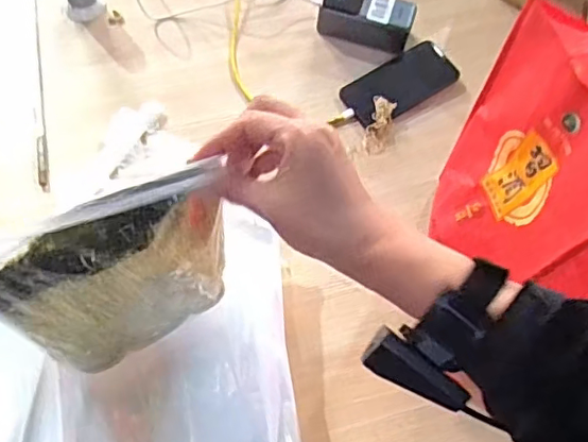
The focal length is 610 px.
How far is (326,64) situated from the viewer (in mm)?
884

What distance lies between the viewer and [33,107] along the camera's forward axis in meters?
0.829

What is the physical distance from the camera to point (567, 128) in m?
0.560

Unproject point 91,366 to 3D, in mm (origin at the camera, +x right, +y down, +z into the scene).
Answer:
(-175, 125, 517)

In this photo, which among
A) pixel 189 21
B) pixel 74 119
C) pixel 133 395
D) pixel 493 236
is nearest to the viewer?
pixel 133 395

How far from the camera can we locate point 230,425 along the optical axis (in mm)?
605

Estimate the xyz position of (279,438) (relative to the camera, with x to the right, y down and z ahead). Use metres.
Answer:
(-0.015, 0.220, 0.605)

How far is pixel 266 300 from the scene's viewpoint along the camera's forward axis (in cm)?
65.9

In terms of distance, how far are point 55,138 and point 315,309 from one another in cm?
41.1

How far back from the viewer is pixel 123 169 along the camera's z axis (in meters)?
0.788

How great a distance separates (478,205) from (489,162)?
48 mm

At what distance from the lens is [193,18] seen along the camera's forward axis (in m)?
0.913

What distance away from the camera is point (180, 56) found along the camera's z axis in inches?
34.79

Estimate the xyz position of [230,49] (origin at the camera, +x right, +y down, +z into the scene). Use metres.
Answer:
(-0.091, -0.243, 0.895)

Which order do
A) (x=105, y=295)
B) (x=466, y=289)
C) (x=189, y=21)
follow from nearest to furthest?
(x=466, y=289) → (x=105, y=295) → (x=189, y=21)

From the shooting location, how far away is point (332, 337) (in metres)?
0.722

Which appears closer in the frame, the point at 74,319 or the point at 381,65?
the point at 74,319

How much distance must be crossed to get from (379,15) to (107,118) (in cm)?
39.5

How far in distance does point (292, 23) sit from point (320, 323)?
0.449 meters

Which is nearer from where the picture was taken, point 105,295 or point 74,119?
point 105,295

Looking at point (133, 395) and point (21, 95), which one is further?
point (21, 95)

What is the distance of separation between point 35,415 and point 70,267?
27.1cm

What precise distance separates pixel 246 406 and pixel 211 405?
36 mm
